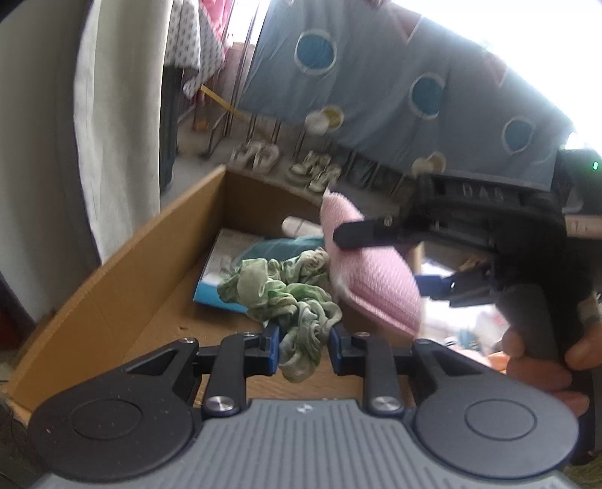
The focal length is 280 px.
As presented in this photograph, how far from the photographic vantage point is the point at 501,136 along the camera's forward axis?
1.057 meters

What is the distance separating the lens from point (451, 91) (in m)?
1.016

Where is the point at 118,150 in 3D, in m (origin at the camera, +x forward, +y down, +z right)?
(0.504, -0.239, -0.427)

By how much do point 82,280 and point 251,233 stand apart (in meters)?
0.579

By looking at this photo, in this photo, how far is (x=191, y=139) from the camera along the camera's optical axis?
1.347 m

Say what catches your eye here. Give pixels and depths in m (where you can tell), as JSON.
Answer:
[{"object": "sponge", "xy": [373, 278]}, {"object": "crumpled green cloth", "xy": [290, 301], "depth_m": 0.125}, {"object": "open cardboard box", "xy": [124, 275], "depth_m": 0.224}]

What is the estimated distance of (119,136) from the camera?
0.486 meters

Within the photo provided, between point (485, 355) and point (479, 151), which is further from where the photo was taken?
point (479, 151)

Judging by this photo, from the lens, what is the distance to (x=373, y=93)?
3.731 feet

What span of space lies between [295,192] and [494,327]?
443mm

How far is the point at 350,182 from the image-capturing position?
150.2 cm

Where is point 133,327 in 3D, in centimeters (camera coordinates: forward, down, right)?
(25.8, 7.9, -18.8)

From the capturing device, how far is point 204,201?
13.13 inches

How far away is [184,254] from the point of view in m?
0.328

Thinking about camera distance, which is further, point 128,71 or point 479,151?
point 479,151

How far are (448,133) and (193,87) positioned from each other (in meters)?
1.145

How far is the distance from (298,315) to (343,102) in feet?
4.377
